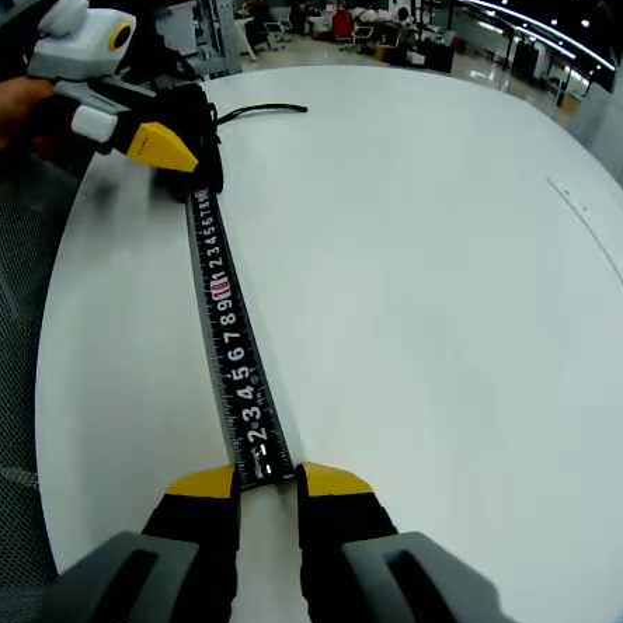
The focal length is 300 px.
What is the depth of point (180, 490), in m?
0.084
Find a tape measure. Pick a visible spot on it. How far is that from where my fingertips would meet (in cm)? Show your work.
Where the fingertips would meet: pixel (280, 461), depth ≈ 12.5 cm
Tape measure: pixel (256, 441), depth ≈ 11.9 cm
Ahead = object depth - fingertip depth = 11.9 - 12.5 = -0.6 cm
Right of the fingertips ≈ -1.1 cm
Down from the fingertips ≈ -1.3 cm
Straight-line distance = √(ahead² + right² + down²) = √((-0.6)² + (-1.1)² + (-1.3)²) = 1.8 cm
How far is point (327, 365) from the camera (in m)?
0.150
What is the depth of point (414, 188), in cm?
21.2
